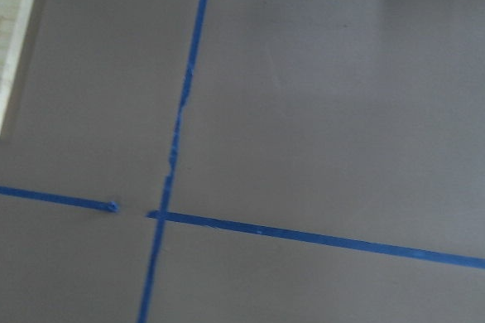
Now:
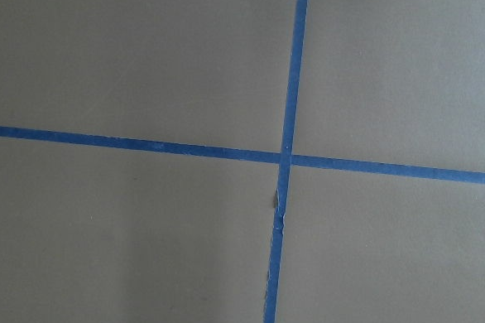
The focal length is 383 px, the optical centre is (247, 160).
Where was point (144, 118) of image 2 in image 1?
[405, 227]
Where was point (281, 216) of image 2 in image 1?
out of view
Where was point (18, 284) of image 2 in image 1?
out of view
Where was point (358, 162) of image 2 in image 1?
out of view
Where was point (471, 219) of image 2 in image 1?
out of view
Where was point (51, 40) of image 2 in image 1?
[319, 153]
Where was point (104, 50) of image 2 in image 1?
[368, 164]
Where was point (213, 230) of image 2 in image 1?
out of view
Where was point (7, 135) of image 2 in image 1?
[276, 235]
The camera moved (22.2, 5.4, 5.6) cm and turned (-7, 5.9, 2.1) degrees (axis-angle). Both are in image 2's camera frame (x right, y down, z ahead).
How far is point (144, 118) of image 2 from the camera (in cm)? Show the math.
In image 1: (405, 227)
Lens distortion: small
Corrected for the turn = (405, 227) rotated by (7, -5.9, -2.1) degrees = (360, 173)
Shift in x = 360 - 144 = 216 px
Pixels from centre = 360 - 247 = 113 px
Depth = (focal length * move right - pixels from centre * move ahead) / shift = (383 * 22.2 - 113 * 5.6) / 216 = (8502.6 - 632.8) / 216 = 7869.8 / 216 = 36.4 cm
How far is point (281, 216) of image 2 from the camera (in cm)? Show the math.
In image 1: out of view, so can't triangulate
Depth by eye: about 36.1 cm
